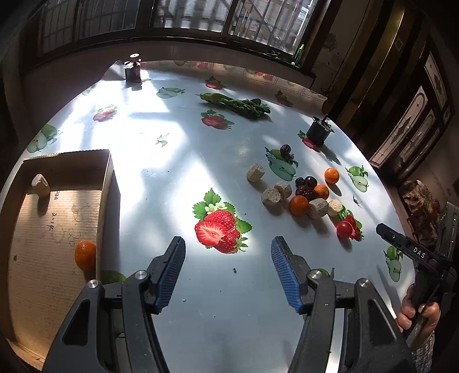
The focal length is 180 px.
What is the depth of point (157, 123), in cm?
31.4
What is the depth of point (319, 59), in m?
0.939
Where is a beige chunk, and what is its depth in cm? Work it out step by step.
Pixel: (255, 171)
Endpoints: (249, 180), (260, 165)
Size in pixels = √((260 − 249)² + (180 − 165)²) = 19 px
Real size ≈ 3.0 cm
Distance = focal length × real size ÷ size in pixels = 180 × 3.0 ÷ 19 = 28.4 cm
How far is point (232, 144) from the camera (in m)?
0.326
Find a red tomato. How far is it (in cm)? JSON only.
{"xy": [343, 227], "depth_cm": 24.7}
